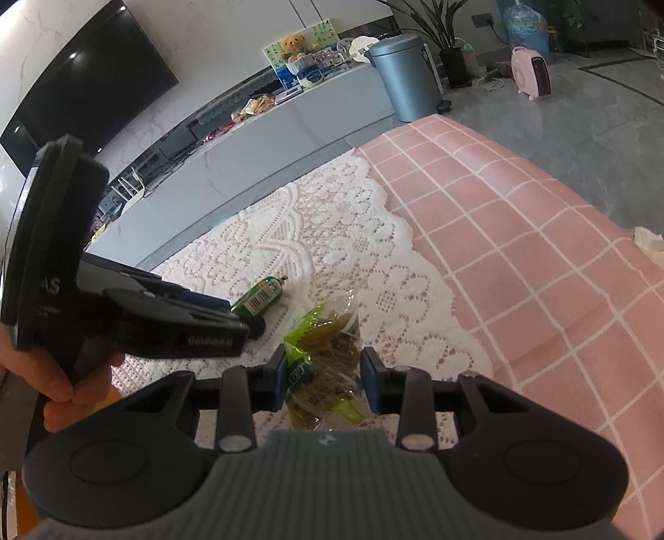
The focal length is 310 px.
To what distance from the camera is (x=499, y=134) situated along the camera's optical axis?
0.947 meters

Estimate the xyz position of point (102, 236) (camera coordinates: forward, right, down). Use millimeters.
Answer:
(1484, -1334, -261)

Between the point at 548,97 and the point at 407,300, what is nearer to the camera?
the point at 407,300

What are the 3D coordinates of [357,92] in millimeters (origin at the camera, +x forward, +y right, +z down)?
(1291, 141, -898)

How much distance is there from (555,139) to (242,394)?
1.215 meters

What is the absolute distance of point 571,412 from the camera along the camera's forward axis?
0.111 meters

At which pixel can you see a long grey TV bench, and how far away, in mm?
(249, 145), 1390 mm

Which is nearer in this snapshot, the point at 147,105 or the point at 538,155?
the point at 538,155

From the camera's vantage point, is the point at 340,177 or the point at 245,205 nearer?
the point at 340,177

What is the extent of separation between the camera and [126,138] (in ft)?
4.545

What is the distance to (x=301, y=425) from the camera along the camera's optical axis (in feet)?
0.425

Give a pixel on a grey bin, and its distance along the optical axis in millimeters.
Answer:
(404,81), 1122 millimeters

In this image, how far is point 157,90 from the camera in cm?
119.7

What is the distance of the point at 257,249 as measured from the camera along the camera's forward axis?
0.326 metres

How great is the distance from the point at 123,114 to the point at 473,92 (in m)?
1.829

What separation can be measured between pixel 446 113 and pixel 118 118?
65.77 inches

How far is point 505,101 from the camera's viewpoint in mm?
1076

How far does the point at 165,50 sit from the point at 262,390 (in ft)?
5.914

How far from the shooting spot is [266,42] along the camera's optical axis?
1249 mm

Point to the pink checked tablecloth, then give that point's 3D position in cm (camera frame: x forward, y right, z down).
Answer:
(519, 232), at (19.3, 13.9, -3.4)
